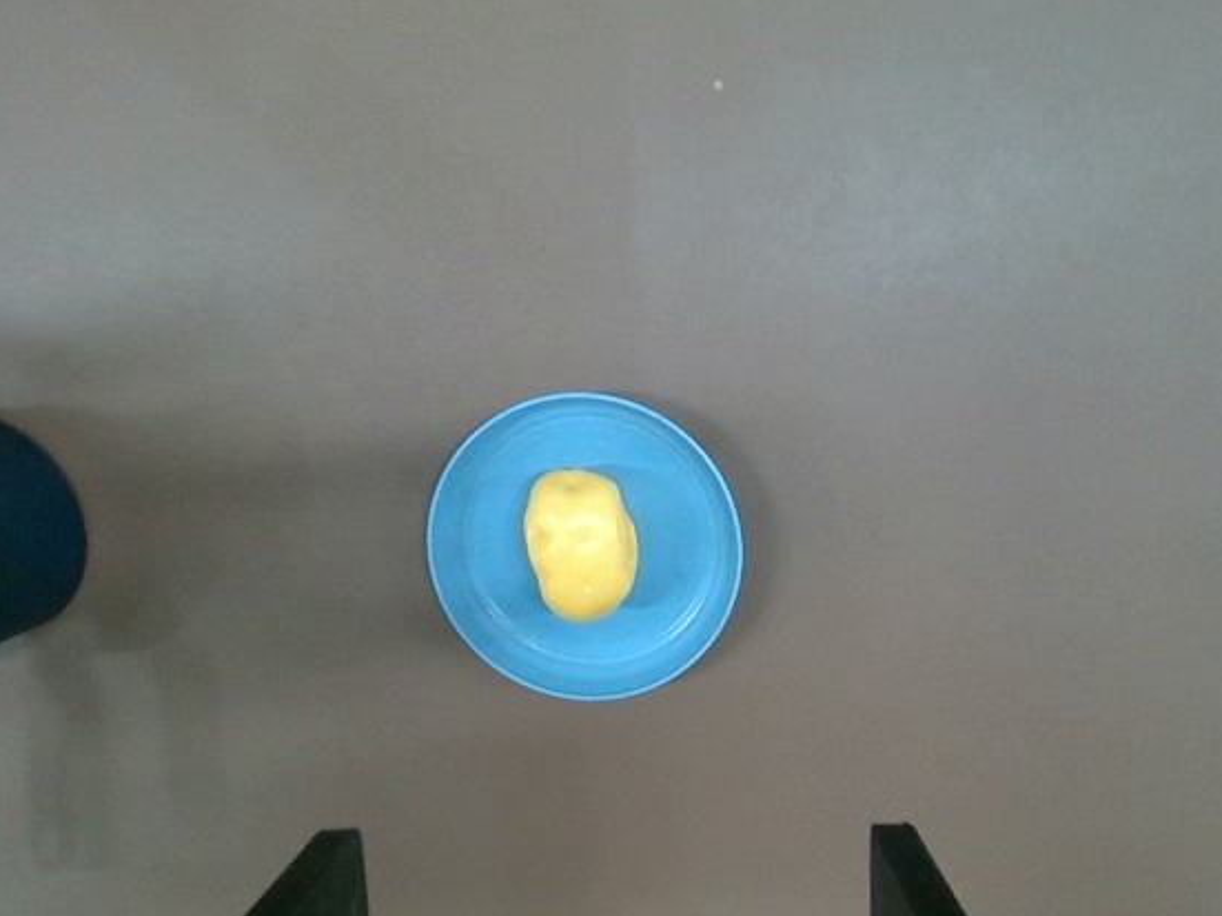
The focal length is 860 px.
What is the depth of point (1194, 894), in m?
0.574
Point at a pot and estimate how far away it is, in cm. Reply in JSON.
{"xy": [5, 535], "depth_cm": 50.5}
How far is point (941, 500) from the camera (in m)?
0.524
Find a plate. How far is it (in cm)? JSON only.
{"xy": [679, 595], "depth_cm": 54.3}
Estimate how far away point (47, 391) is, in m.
0.556
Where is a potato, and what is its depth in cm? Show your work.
Position in the image: (579, 544)
Endpoints: (569, 468), (594, 619)
Span in pixels = sqrt((594 - 569)^2 + (619 - 468)^2) = 153 px
Physical span: about 9.0 cm
Distance from the camera = focal length * physical span / span in pixels = 860 * 9.0 / 153 = 50.6 cm
